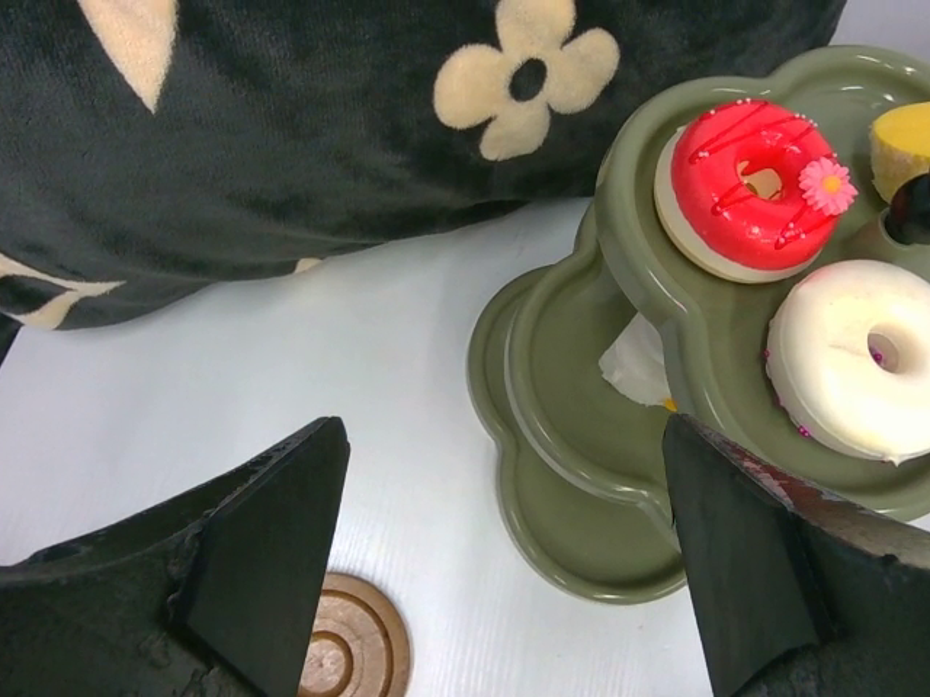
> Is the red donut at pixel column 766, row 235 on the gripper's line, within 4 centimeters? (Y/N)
N
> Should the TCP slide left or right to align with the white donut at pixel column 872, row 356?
right
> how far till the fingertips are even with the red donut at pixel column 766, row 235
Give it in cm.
8.3
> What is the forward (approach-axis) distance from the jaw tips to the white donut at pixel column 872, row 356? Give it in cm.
4.9
